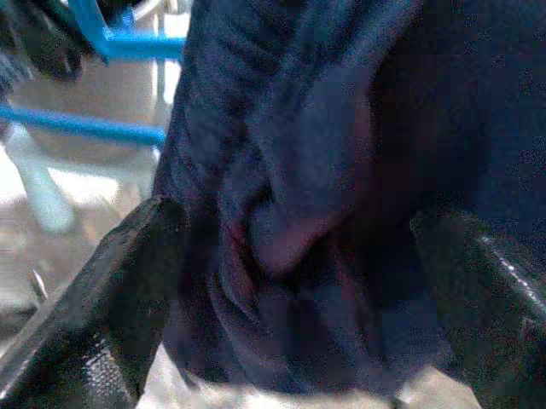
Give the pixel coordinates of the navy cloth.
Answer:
(341,170)

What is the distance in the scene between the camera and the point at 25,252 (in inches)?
33.73

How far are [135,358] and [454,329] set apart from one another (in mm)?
72

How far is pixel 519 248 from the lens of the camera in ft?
0.231

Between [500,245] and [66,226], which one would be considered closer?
[500,245]

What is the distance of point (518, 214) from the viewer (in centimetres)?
9.6

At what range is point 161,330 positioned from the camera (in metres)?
0.078

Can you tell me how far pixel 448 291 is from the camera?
0.278 feet

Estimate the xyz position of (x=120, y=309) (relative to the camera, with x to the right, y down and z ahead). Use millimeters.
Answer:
(-27, 19, 62)

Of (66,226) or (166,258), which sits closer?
(166,258)

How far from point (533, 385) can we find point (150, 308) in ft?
0.247

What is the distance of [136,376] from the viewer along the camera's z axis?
2.63 inches

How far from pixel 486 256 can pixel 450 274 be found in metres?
0.014

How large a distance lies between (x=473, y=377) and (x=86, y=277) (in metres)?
0.082

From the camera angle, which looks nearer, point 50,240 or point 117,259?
point 117,259

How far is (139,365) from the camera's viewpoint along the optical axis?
0.224ft

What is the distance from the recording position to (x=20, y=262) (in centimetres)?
84.4

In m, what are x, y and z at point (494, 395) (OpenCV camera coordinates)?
(0.045, 0.040, 0.071)
